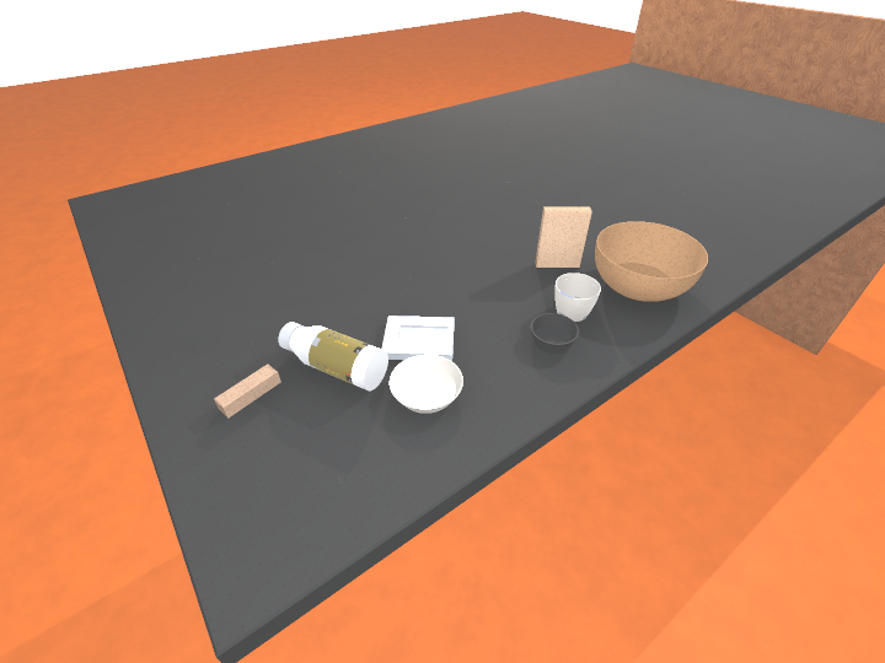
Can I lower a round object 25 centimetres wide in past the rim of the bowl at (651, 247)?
no
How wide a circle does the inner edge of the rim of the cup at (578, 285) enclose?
5 centimetres
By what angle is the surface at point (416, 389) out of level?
0°
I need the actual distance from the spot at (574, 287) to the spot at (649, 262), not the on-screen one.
14 centimetres
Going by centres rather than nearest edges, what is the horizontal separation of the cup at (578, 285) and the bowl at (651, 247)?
11 centimetres
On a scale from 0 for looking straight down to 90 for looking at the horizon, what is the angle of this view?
48°
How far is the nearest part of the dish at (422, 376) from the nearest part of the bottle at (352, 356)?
1 centimetre
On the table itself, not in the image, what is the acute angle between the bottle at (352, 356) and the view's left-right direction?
28°
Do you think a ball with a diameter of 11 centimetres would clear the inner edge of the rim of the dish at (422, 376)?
no
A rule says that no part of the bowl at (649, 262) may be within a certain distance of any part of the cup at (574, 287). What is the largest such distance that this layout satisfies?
2 centimetres
